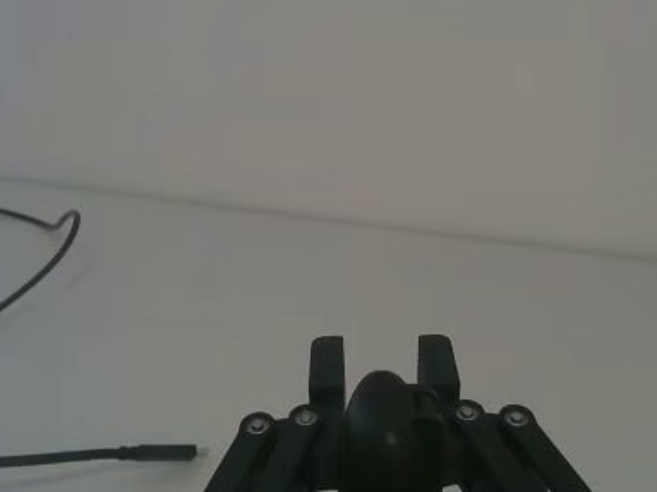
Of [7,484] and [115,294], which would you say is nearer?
[7,484]

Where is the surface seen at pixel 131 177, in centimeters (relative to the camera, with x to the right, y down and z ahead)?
(-17.6, -6.2, 60.8)

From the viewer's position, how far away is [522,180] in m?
0.54

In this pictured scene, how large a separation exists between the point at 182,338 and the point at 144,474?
9.9 cm

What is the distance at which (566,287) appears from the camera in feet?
1.46

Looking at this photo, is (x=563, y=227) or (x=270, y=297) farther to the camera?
(x=563, y=227)

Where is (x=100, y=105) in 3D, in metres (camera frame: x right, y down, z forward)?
(-0.197, -0.122, 0.587)

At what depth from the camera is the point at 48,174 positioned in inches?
24.48

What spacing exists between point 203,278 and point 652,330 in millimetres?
287

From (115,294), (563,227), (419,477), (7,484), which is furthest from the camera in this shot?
(563,227)

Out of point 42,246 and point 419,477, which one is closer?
point 419,477

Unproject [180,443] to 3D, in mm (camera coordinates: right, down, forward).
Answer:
(-70, 94, 325)

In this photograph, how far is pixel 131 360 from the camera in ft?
1.23

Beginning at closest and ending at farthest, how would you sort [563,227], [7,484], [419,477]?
1. [419,477]
2. [7,484]
3. [563,227]

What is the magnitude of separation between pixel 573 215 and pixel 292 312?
257 millimetres

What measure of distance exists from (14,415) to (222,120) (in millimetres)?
310

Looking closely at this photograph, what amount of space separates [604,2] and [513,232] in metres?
0.19

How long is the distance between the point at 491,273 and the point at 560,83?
157mm

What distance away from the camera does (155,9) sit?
1.758ft

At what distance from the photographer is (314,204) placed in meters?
0.58

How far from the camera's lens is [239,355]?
382 millimetres

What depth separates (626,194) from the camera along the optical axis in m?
0.52

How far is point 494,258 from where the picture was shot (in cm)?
48.2
